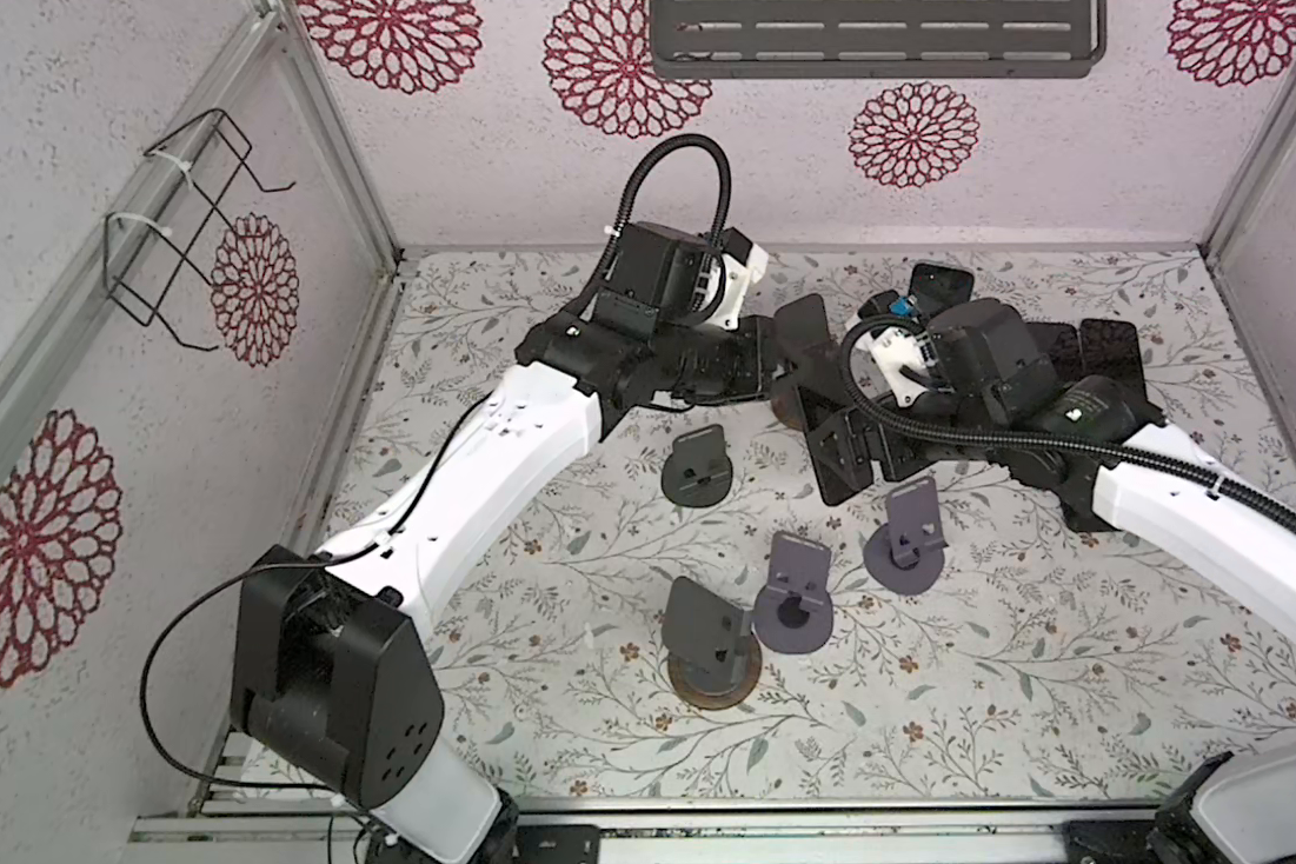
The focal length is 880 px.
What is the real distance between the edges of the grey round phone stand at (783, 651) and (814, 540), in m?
0.144
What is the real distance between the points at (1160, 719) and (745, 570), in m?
0.427
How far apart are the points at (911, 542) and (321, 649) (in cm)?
57.3
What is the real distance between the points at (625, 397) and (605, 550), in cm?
42.2
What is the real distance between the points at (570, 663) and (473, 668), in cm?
9.5
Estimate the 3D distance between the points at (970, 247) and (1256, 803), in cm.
80.8
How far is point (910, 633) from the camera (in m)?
0.895
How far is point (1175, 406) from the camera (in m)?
1.073
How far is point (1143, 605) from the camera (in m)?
0.916
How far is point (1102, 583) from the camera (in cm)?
93.1
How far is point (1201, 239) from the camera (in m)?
1.278
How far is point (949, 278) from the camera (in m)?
0.998
